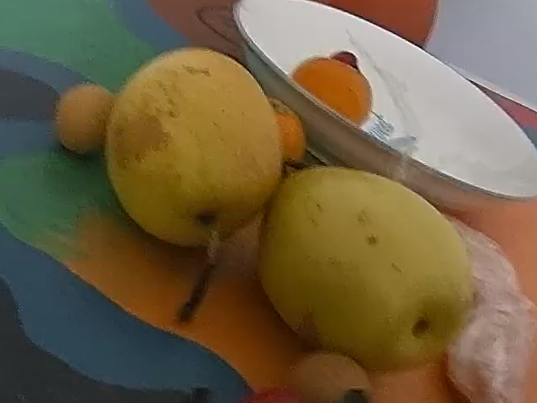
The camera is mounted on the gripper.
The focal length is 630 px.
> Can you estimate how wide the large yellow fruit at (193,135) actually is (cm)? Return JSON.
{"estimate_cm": 5.9}
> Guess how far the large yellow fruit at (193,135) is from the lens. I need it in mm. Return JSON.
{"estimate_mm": 187}
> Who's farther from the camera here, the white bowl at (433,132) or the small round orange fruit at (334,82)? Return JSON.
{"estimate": "white bowl"}
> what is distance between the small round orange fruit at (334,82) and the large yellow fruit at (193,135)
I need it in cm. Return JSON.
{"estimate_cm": 13.3}
